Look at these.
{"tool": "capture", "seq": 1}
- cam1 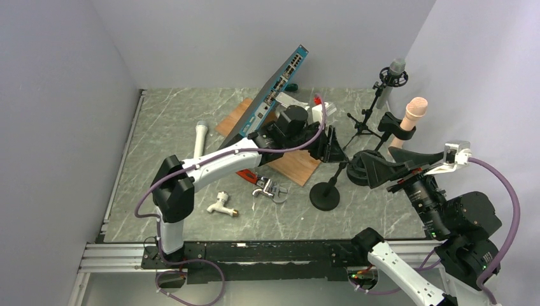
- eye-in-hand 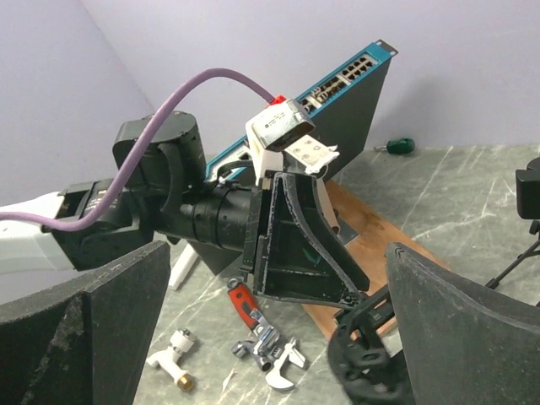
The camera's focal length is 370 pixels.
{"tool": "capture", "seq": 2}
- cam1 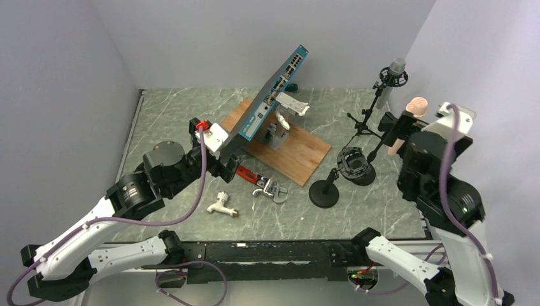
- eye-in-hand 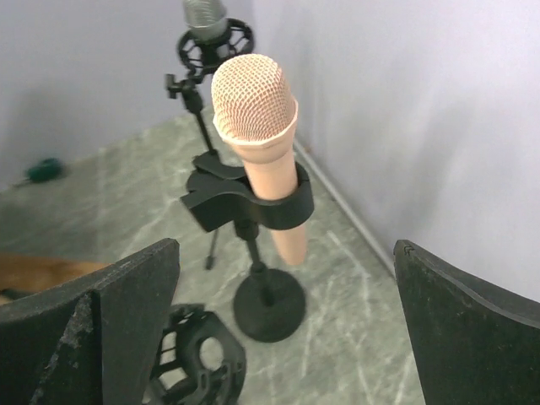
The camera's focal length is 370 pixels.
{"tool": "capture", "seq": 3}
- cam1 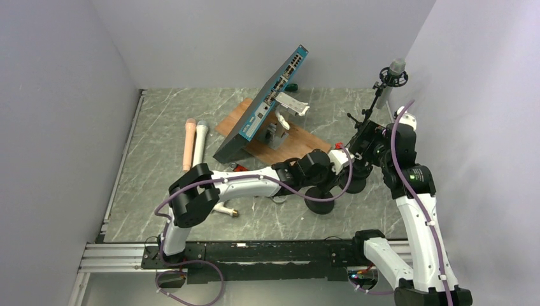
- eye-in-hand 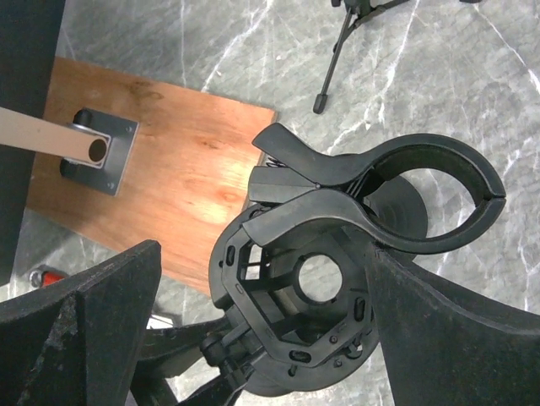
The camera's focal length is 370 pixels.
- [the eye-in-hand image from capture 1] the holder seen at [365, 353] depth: 9 inches
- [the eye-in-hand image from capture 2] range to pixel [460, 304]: 3 inches
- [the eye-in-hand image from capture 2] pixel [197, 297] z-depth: 23 inches
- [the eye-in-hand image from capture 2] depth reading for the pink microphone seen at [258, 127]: 8 inches
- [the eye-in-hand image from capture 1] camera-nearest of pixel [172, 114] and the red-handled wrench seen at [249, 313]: Pixel [172, 114]
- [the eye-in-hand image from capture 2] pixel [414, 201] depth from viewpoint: 19 inches
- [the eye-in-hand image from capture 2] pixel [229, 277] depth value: 23 inches
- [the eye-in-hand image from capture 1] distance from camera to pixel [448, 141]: 30 inches
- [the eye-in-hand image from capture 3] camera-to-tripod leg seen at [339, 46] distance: 14 inches
